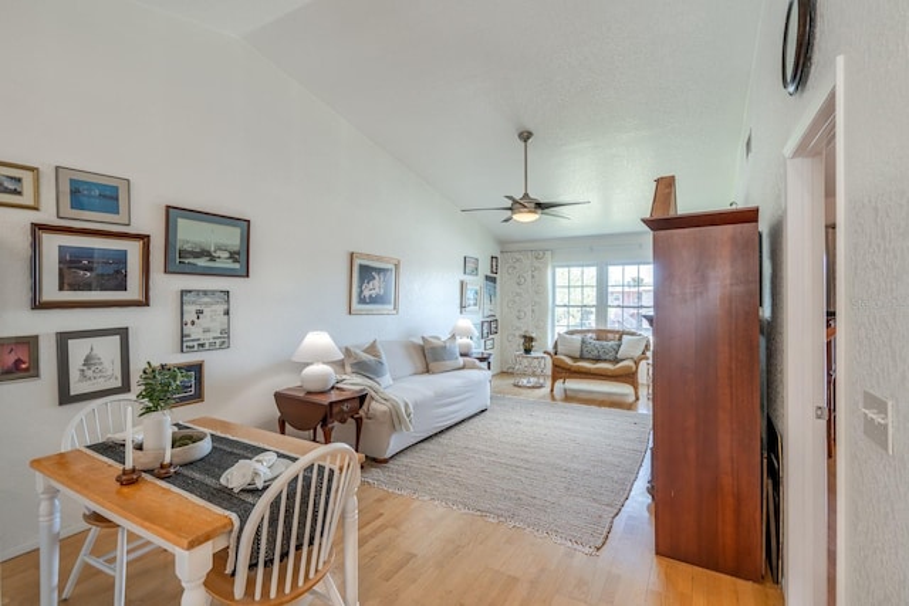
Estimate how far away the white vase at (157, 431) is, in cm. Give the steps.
Opposite edges: (156, 411), (156, 451)
Actual size ≈ 15.0 cm
Size in the image = 451 - 411 = 40 px
Focal length ≈ 410 px
Depth = focal length × actual size / size in the image = 410 × 15.0 / 40 = 153.8 cm
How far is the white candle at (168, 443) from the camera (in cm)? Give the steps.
Opposite edges: (170, 423), (166, 465)
Actual size ≈ 15.6 cm
Size in the image = √((170 - 166)² + (465 - 423)²) = 42 px
Depth = focal length × actual size / size in the image = 410 × 15.6 / 42 = 152.3 cm
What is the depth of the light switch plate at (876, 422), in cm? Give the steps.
Opposite edges: (864, 390), (891, 454)
Actual size ≈ 14.6 cm
Size in the image = √((891 - 864)² + (454 - 390)²) = 69 px
Depth = focal length × actual size / size in the image = 410 × 14.6 / 69 = 86.8 cm
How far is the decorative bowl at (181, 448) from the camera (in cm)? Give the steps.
Opposite edges: (133, 457), (212, 441)
Actual size ≈ 30.6 cm
Size in the image = √((212 - 133)² + (457 - 441)²) = 81 px
Depth = focal length × actual size / size in the image = 410 × 30.6 / 81 = 154.9 cm
